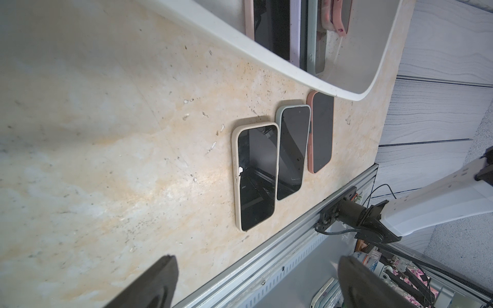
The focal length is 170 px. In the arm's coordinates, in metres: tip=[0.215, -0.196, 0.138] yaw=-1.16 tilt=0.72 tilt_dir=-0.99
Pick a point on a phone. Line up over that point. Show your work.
Phone: pixel (291, 116)
Spot straight below the gripper: (176, 180)
Offset right in the image ≈ 0.171 m
Offset up in the image ≈ 0.051 m
Image right, in the arm's axes = (cos(yaw), sin(yaw)) = (cos(-1.16), sin(-1.16)) = (0.399, -0.917)
Image up, in the arm's axes = (-sin(yaw), cos(yaw)) = (0.917, 0.399)
Move = offset right · image right + offset up · image up = 0.171 · (0.399, -0.917) + 0.051 · (0.917, 0.399) = (0.115, -0.136) m
Goal = tip + move = (0.215, -0.196) + (0.115, -0.136) = (0.330, -0.332) m
Distance to move = √(0.115² + (-0.136)²) = 0.178 m
Already lined up (within 0.02 m)? 0.178 ≥ 0.02, so no
